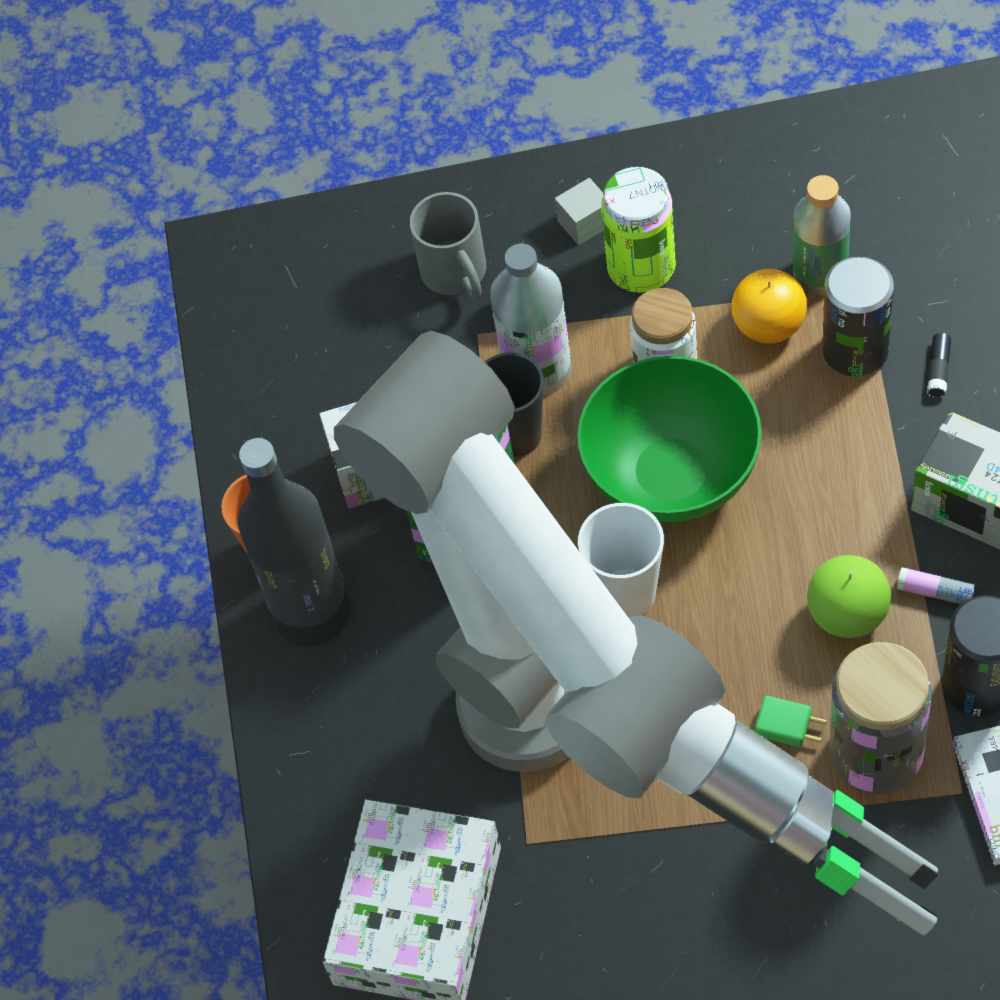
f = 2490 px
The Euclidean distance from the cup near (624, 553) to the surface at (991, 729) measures 1.3 ft.
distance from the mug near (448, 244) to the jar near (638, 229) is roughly 0.8 ft
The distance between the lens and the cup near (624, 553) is 7.8 ft.
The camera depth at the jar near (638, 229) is 8.1 ft.
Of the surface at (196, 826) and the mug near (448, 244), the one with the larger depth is the surface at (196, 826).
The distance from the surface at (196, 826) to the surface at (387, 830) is 3.1 ft.
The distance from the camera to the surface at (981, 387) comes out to 8.1 ft.
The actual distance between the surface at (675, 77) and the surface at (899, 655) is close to 5.4 ft.
